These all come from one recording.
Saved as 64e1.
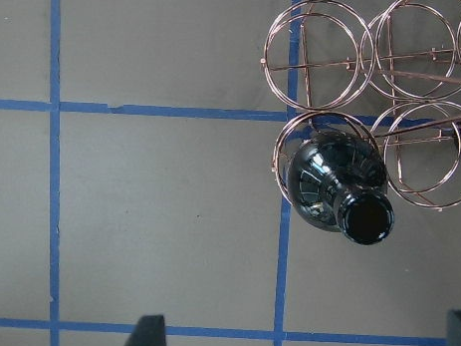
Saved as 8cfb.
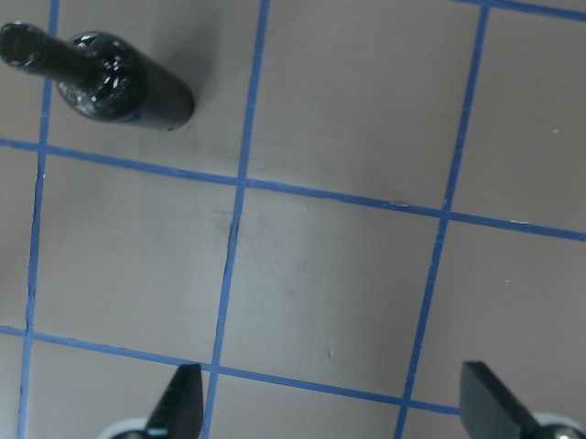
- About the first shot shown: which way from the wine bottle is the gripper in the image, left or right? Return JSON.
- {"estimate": "left"}
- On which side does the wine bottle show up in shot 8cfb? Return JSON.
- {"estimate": "left"}
